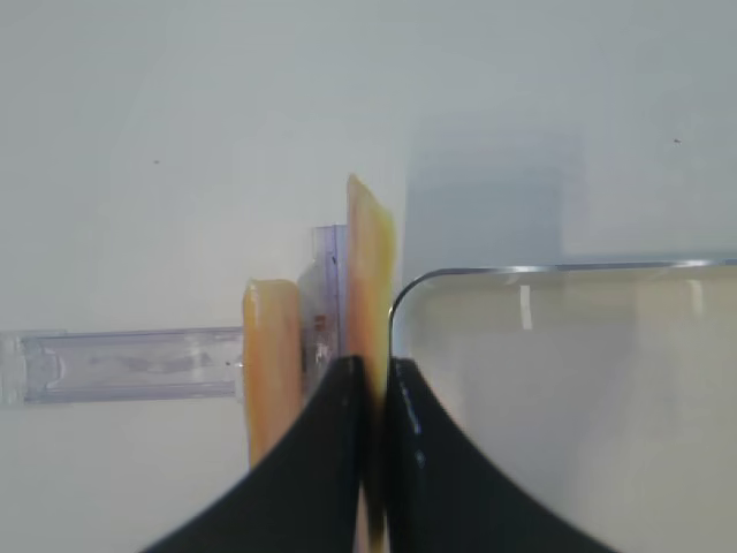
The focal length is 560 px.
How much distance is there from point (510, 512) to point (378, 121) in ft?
0.782

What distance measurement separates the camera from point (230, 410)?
0.947 feet

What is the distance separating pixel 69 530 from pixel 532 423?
9.56 inches

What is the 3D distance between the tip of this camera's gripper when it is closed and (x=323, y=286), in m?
0.166

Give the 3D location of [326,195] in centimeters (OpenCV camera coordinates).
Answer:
(-2.2, -2.8, 28.5)

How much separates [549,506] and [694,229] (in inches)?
6.11

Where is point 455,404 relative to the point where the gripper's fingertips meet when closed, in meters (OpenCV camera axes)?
(0.042, 0.050, 0.166)

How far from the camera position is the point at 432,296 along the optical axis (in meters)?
0.285

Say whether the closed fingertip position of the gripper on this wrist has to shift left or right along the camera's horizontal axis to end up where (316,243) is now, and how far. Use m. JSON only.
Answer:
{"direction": "left", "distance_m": 0.028}

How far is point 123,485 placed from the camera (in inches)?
11.44

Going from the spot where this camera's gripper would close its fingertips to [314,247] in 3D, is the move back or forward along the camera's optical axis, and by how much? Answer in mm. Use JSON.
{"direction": "forward", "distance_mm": 164}

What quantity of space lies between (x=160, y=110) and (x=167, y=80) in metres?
0.015

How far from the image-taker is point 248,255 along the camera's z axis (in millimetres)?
286

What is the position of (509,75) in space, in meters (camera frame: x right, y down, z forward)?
(0.069, -0.087, 0.281)

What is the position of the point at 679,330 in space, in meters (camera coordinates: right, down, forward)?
(0.154, 0.039, 0.282)

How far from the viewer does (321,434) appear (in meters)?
0.086

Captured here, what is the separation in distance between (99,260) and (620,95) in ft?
0.896

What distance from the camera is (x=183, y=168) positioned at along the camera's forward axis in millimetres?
287

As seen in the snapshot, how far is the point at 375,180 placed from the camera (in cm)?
28.4

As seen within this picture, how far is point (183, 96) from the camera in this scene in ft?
0.940

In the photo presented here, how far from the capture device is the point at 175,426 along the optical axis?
290 millimetres

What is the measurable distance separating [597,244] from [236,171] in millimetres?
184
